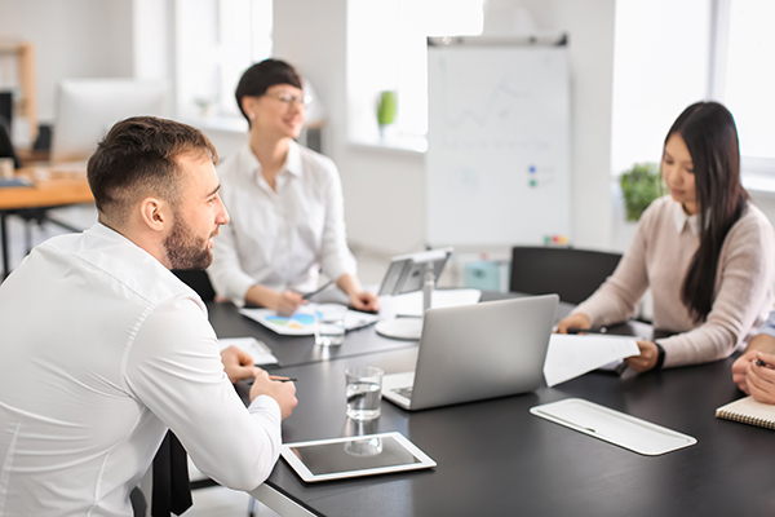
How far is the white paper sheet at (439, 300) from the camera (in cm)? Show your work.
Edges: (382, 309), (481, 293)
True size ≈ 30.2 cm
Size in the image = √((481 − 382)² + (309 − 293)²) = 100 px
Focal length ≈ 790 px
Distance from the camera = focal length × true size ÷ size in the image = 790 × 30.2 ÷ 100 = 238.6 cm
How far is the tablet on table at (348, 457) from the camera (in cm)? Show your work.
Edges: (289, 465), (419, 449)
True size ≈ 21.7 cm
Size in the image = √((419 − 289)² + (465 − 449)²) = 131 px
Distance from the camera = focal length × true size ÷ size in the image = 790 × 21.7 ÷ 131 = 130.9 cm
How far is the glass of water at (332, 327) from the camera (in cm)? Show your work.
Edges: (330, 304), (330, 346)
True size ≈ 10.4 cm
Size in the image = 346 − 304 = 42 px
Distance from the camera = focal length × true size ÷ size in the image = 790 × 10.4 ÷ 42 = 195.6 cm
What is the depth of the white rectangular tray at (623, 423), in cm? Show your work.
Edges: (529, 411), (696, 442)
True size ≈ 31.4 cm
Size in the image = √((696 − 529)² + (442 − 411)²) = 170 px
Distance from the camera = focal length × true size ÷ size in the image = 790 × 31.4 ÷ 170 = 145.9 cm
